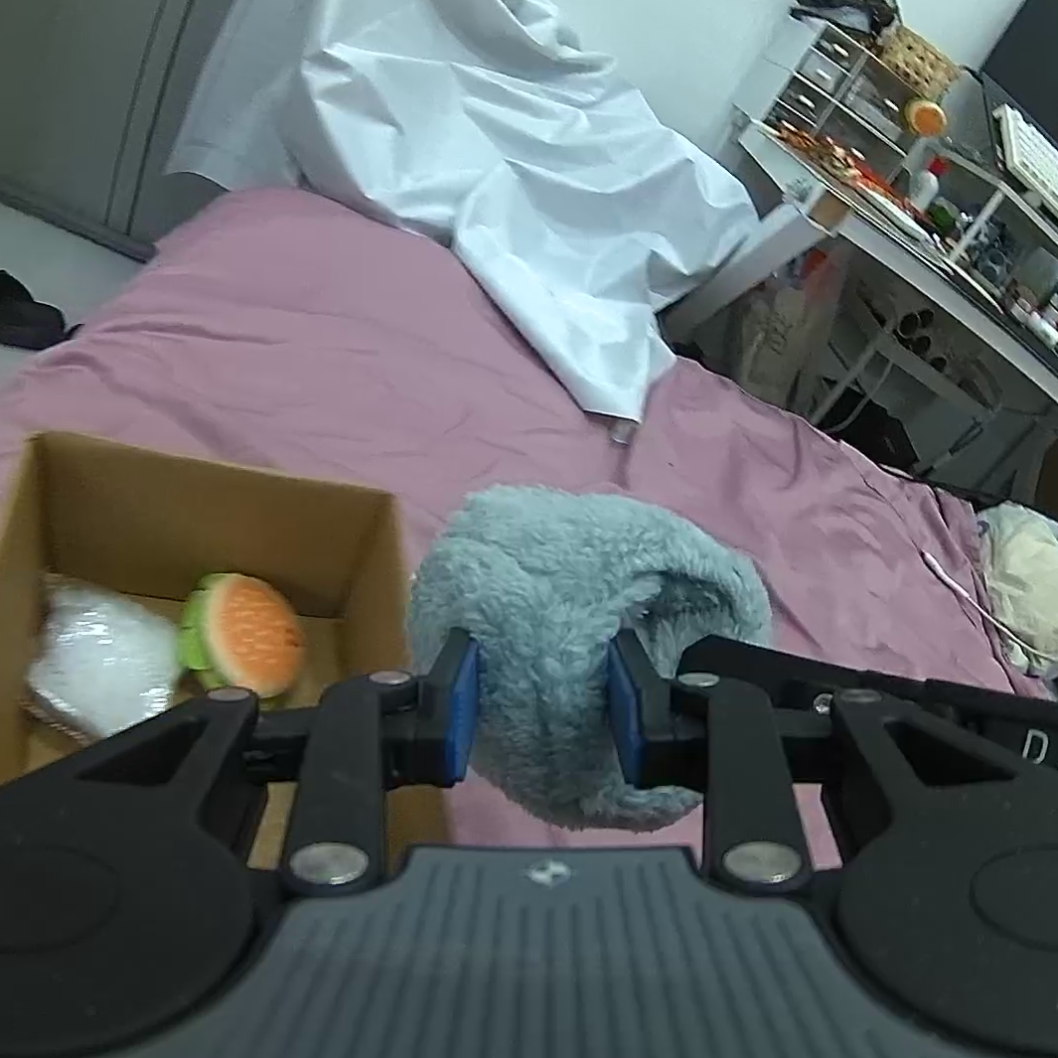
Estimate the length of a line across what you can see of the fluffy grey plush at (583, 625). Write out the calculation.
Actual size ~ 6.9 cm
Edges: (509, 796), (637, 502)
Size in pixels = sqrt((637 - 509)**2 + (796 - 502)**2) = 321 px
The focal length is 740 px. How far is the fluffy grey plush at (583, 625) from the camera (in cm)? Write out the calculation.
Distance = focal length * actual size / size in pixels = 740 * 6.9 / 321 = 15.9 cm
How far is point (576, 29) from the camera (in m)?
0.969
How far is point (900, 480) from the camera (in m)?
0.792
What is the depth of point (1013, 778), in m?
0.066
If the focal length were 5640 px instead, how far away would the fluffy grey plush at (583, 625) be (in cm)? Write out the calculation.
Distance = focal length * actual size / size in pixels = 5640 * 6.9 / 321 = 121.2 cm
